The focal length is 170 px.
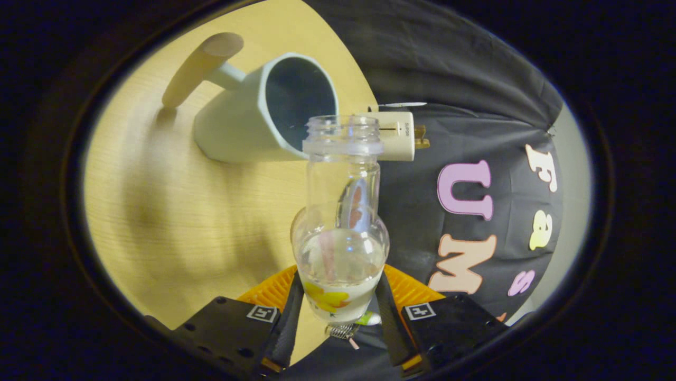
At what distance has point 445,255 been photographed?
635mm

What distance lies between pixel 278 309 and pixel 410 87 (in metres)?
0.980

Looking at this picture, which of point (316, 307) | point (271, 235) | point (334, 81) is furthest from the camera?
point (334, 81)

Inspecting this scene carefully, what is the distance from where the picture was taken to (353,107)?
0.428 metres

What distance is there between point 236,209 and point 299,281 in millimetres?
122

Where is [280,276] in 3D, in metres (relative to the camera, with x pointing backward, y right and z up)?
(-0.115, -0.048, -0.070)

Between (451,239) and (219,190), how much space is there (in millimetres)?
816

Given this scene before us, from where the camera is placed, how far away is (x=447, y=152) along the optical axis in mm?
704

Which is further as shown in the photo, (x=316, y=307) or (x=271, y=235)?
(x=271, y=235)

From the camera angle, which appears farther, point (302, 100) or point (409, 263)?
point (409, 263)

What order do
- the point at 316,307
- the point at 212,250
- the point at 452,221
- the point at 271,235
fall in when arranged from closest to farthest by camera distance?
the point at 316,307
the point at 212,250
the point at 271,235
the point at 452,221

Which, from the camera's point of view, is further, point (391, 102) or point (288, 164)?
point (391, 102)

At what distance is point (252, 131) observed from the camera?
0.069 m

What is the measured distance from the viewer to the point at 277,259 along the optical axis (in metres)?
0.233

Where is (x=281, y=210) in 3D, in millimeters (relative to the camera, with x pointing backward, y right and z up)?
(-242, -89, -22)

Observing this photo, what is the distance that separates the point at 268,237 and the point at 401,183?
0.686 meters

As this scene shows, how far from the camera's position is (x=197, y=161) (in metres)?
0.120

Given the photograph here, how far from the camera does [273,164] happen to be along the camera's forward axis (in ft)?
0.723

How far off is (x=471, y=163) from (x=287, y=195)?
0.832 meters

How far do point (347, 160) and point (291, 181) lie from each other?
0.197 meters

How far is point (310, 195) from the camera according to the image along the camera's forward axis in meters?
0.091

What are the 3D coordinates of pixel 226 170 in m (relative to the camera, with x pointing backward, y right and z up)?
(-0.156, -0.127, 0.034)

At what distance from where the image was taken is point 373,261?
93 millimetres
